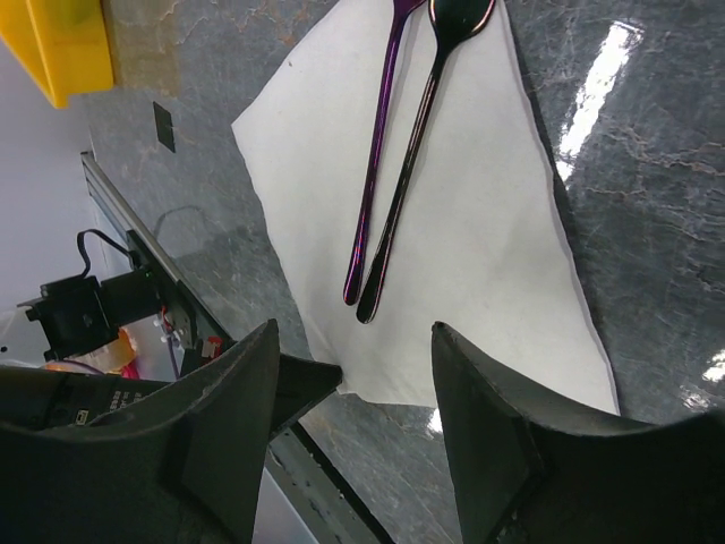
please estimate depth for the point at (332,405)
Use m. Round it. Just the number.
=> 0.33
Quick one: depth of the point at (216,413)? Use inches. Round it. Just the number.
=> 3
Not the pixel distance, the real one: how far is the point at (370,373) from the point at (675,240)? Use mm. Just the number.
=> 184
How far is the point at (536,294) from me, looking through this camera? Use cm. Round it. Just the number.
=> 17
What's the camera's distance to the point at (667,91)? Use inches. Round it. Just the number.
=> 5
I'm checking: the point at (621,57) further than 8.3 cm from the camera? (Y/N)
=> Y.
